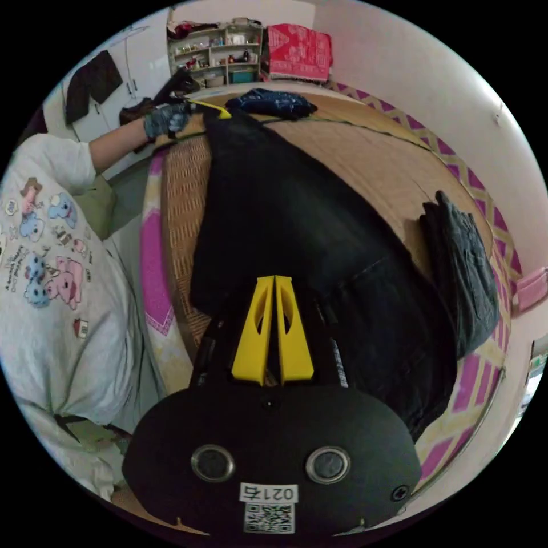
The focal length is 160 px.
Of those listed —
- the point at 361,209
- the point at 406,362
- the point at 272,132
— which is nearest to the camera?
the point at 406,362

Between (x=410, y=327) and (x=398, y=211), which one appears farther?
(x=398, y=211)

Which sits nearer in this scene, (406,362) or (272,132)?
(406,362)

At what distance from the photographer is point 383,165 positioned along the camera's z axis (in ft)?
1.423

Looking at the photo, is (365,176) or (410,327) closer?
(410,327)

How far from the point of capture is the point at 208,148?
0.385 m

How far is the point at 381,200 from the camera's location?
0.349m

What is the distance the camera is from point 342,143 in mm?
450

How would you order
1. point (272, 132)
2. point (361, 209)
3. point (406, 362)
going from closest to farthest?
point (406, 362) < point (361, 209) < point (272, 132)

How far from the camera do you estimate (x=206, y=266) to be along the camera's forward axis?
0.236 m

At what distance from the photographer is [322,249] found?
0.851 feet

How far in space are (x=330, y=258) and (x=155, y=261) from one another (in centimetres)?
31.8

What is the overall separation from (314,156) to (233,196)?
294 millimetres

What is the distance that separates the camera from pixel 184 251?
0.868 ft

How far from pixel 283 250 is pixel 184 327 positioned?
0.659ft

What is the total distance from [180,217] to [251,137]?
1.186 ft

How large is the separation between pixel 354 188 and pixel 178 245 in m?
0.428

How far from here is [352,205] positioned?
307 mm

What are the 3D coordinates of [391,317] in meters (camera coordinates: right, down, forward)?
(0.191, 0.062, 0.223)

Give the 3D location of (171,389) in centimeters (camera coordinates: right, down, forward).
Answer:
(-16.3, 17.4, 18.9)

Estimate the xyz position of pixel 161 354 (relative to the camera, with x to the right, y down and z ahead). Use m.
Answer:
(-0.184, 0.121, 0.207)

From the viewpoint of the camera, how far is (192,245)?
0.268 metres

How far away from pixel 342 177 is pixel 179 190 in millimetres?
416
